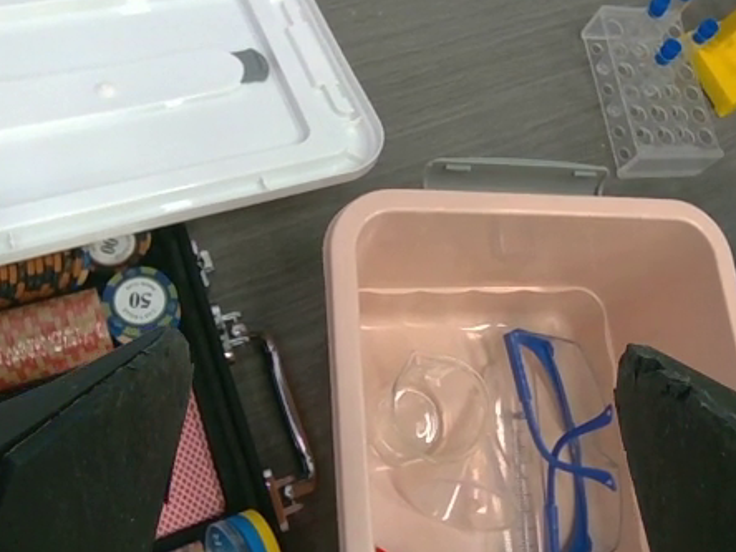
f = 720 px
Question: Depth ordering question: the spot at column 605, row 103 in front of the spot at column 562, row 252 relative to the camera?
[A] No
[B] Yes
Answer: A

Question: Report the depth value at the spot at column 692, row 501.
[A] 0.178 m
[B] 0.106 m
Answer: B

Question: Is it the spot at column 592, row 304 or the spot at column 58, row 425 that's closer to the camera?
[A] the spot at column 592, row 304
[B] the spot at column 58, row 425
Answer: B

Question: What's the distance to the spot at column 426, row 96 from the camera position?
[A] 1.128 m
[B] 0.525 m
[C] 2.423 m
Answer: B

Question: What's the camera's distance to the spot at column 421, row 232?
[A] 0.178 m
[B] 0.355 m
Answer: B

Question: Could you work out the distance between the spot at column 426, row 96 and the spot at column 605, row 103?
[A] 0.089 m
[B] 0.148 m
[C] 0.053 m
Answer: B

